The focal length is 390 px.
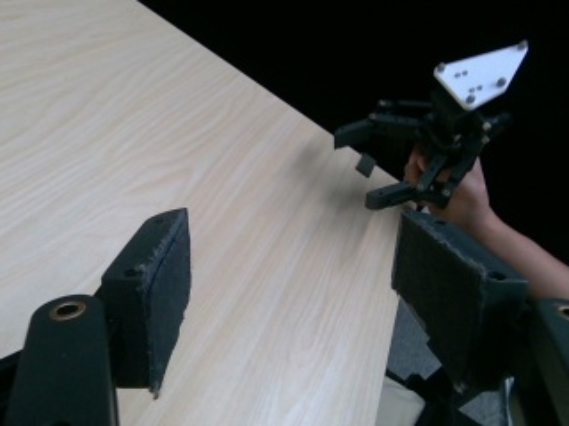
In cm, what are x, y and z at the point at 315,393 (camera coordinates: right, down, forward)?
(2.2, 13.1, 28.1)

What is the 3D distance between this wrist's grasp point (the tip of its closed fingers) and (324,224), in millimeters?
294

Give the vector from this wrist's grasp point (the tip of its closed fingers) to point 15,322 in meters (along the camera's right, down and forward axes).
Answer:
(-0.161, 0.057, 0.102)

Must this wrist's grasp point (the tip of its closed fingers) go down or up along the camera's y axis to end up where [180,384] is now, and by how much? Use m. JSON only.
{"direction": "down", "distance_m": 0.101}

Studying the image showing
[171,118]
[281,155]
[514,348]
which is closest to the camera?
[514,348]

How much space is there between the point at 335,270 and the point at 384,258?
7.5 centimetres

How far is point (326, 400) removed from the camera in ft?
0.92

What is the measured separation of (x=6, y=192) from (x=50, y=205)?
0.099ft

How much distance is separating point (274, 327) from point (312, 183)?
190 millimetres

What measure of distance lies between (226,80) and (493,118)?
0.31m

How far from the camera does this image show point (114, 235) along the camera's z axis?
0.28 m

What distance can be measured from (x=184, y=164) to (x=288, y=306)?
0.17 metres

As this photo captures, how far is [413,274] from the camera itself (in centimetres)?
9.5

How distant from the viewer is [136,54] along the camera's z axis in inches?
17.52

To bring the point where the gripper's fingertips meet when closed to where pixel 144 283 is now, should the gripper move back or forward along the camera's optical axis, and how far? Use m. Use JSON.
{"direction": "back", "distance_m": 0.046}

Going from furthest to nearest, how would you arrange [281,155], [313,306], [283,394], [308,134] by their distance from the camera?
[308,134]
[281,155]
[313,306]
[283,394]

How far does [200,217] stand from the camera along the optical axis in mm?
332

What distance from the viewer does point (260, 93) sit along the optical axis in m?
0.52

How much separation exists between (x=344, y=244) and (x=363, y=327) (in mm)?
91

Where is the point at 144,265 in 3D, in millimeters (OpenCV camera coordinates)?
(-26, 10, 71)

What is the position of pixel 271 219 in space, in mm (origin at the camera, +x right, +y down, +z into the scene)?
(-13, 6, 373)

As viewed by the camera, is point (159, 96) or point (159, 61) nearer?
point (159, 96)

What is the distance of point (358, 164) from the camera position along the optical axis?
51.2 cm

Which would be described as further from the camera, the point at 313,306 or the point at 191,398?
the point at 313,306

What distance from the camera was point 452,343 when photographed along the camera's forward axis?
3.12 inches

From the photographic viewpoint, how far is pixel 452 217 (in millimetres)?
428

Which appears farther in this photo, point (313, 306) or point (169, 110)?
point (169, 110)
